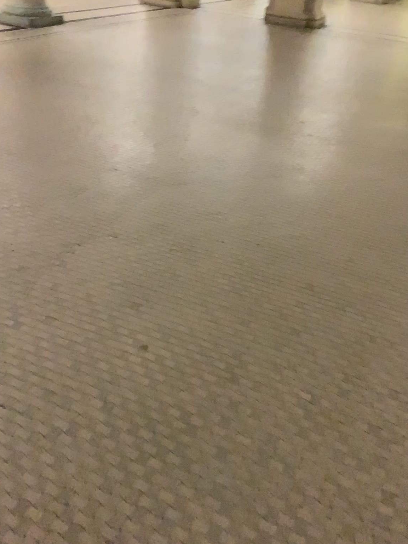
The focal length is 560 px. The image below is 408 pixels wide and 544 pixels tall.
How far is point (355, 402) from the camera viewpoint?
190cm

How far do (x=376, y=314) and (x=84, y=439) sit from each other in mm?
1291

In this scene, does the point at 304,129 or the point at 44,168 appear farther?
the point at 304,129

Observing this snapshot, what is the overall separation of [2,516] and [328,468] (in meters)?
0.89

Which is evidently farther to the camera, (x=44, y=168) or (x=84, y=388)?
(x=44, y=168)

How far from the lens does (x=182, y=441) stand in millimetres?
1705

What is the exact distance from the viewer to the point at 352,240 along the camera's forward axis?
2893 millimetres

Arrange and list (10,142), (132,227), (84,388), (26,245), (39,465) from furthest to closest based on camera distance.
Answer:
1. (10,142)
2. (132,227)
3. (26,245)
4. (84,388)
5. (39,465)

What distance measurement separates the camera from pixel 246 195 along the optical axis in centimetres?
329

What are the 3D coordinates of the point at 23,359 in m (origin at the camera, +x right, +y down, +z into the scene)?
(-0.62, 0.30, 1.96)

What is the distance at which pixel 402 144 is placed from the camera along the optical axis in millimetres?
4361

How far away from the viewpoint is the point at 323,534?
4.84 feet

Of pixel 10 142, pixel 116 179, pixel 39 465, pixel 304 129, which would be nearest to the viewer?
pixel 39 465

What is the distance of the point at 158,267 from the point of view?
253 cm

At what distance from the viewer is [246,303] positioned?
7.67 ft

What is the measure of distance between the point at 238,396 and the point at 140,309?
586 mm

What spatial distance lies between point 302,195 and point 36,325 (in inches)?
73.0

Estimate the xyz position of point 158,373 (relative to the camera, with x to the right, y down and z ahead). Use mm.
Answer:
(-154, 344, 1949)

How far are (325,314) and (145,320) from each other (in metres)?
0.74

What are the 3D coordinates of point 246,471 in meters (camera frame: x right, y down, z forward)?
(0.12, 0.57, 1.63)

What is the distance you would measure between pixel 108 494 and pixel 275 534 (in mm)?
449

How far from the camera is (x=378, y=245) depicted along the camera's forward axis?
9.40 ft

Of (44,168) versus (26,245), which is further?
(44,168)
